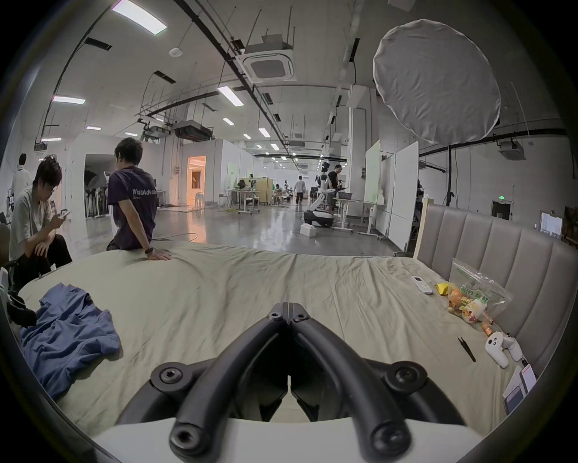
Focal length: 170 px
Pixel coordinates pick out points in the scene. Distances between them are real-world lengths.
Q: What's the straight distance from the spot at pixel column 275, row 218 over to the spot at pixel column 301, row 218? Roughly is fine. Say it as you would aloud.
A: Seventy-five centimetres.
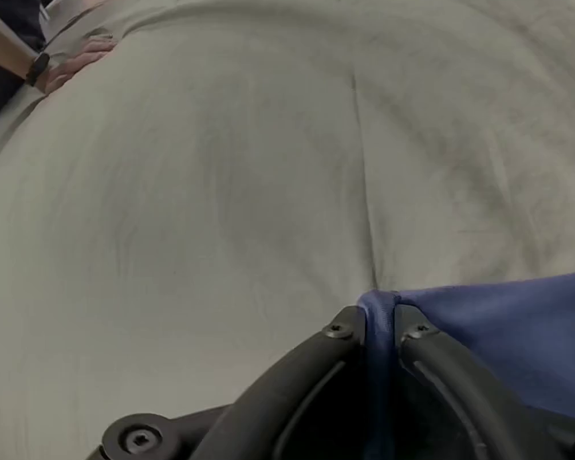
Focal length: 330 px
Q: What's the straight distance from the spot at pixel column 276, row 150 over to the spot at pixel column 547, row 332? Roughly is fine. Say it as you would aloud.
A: Fourteen centimetres.
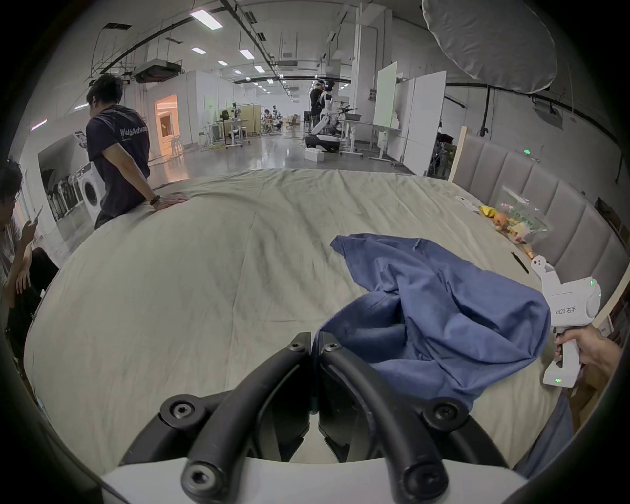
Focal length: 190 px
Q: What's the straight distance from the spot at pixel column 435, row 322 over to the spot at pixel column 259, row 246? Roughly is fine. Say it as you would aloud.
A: Thirty-four centimetres.
